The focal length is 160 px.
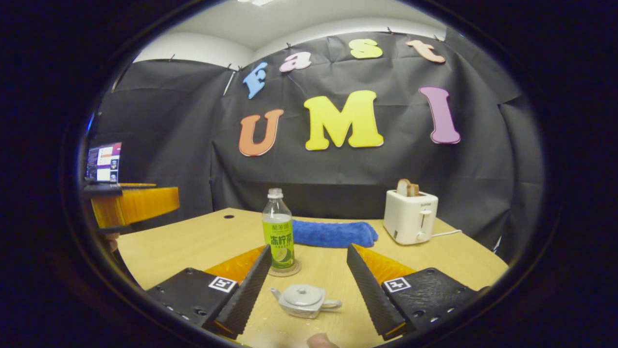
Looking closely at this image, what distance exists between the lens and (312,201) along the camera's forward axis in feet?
2.467

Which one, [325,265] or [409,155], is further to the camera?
[409,155]

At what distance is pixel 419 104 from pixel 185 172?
4.344ft

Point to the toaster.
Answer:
[410, 220]

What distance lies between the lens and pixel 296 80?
2.584ft

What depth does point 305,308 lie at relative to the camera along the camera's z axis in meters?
0.128

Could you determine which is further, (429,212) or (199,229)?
(199,229)

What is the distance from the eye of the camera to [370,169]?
63.4 centimetres

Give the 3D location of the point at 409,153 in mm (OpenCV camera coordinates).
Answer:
(402, -106, 551)

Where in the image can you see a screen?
[104, 161]

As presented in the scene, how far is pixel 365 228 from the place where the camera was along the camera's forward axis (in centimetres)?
50.6

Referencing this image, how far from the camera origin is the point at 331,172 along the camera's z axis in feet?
2.315

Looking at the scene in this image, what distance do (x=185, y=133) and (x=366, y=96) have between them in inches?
43.37

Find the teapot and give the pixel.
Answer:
[304,300]

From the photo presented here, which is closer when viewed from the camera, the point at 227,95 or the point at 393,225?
the point at 393,225

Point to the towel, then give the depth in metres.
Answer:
(334,233), 0.505 metres

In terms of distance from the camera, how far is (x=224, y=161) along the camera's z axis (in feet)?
3.180

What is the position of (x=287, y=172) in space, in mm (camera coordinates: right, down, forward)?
(-106, -13, 795)

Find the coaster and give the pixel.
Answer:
(286,271)

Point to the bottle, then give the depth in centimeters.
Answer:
(278, 230), 27.9 centimeters

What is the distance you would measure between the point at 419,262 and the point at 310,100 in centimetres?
87.3

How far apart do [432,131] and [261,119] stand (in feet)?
2.866

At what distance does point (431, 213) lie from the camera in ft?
1.094
